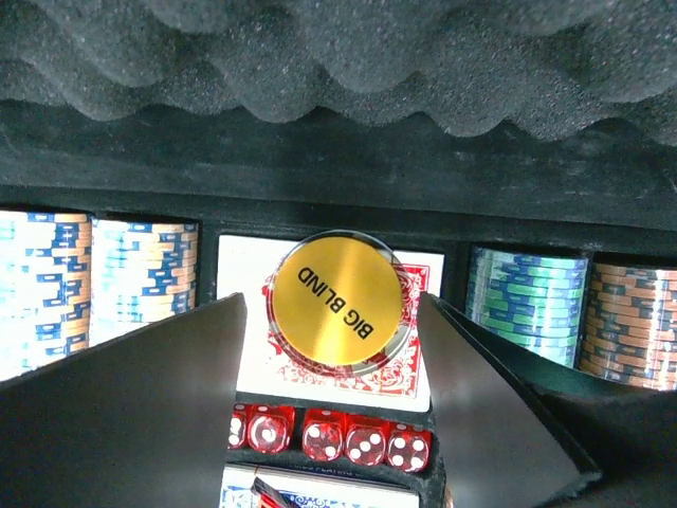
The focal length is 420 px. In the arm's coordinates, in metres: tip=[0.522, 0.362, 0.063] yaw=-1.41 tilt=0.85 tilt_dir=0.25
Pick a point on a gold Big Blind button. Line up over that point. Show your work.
Gold Big Blind button: pixel (336, 286)
Where the gripper would land: (331, 303)
Offset right in the image ≈ 0.002 m
Offset up in the image ≈ 0.007 m
Image right, in the arm's axes = (cos(yaw), sin(yaw)) = (cos(-1.41), sin(-1.41)) = (0.160, -0.987)
Image up, in the arm's axes = (-sin(yaw), cos(yaw)) = (0.987, 0.160)
Move = offset right × image right + offset up × image up = 0.002 × (0.160, -0.987) + 0.007 × (0.987, 0.160) = (0.007, -0.001) m
New position = tip + move = (0.522, 0.362) + (0.007, -0.001) = (0.529, 0.361) m
Length of the move = √(0.007² + (-0.001)²) = 0.007 m
Lined up to begin with (within 0.02 m)? 0.007 < 0.02, so yes
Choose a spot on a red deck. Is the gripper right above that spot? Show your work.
Red deck: pixel (360, 386)
Where the gripper would land: (331, 303)
Offset right in the image ≈ 0.009 m
Offset up in the image ≈ -0.036 m
Image right, in the arm's axes = (cos(yaw), sin(yaw)) = (cos(-1.41), sin(-1.41)) = (0.160, -0.987)
Image up, in the arm's axes = (-sin(yaw), cos(yaw)) = (0.987, 0.160)
Move = offset right × image right + offset up × image up = 0.009 × (0.160, -0.987) + (-0.036) × (0.987, 0.160) = (-0.034, -0.015) m
New position = tip + move = (0.522, 0.362) + (-0.034, -0.015) = (0.488, 0.347) m
Length of the move = √((-0.034)² + (-0.015)²) = 0.037 m
Lined up (within 0.02 m)? 0.037 ≥ 0.02, so no
